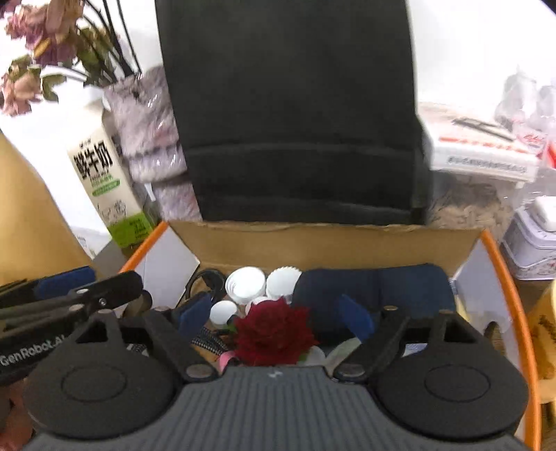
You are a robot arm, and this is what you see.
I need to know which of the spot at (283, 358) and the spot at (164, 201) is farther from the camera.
The spot at (164, 201).
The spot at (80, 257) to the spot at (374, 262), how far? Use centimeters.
28.9 cm.
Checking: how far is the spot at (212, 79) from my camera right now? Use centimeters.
21.6 cm.
